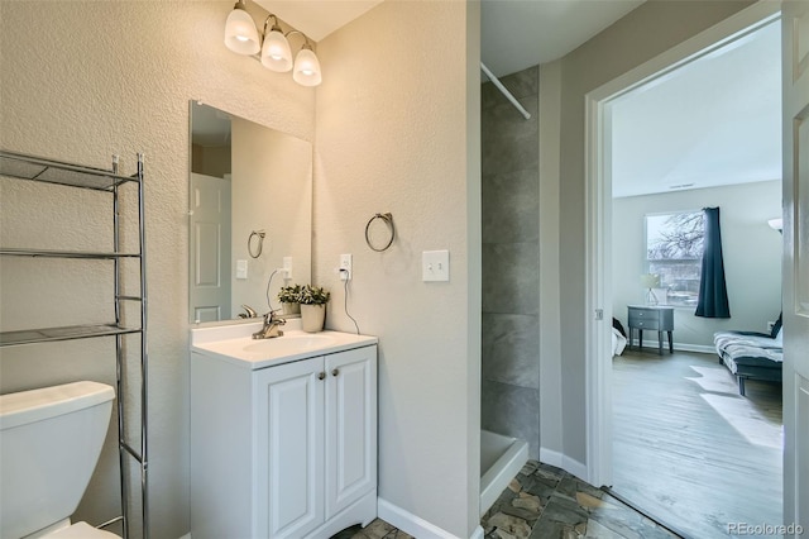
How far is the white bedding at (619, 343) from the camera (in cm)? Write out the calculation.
Edge pixels: (614, 327), (614, 356)
True size ≈ 39.7 cm
Apparent size = 356 - 327 = 29 px
Focal length ≈ 360 px
Distance = focal length × true size / apparent size = 360 × 39.7 / 29 = 492.8 cm
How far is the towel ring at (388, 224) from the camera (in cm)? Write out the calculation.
Edge pixels: (380, 212), (380, 252)
True size ≈ 18.6 cm
Apparent size = 252 - 212 = 40 px
Distance = focal length × true size / apparent size = 360 × 18.6 / 40 = 167.4 cm
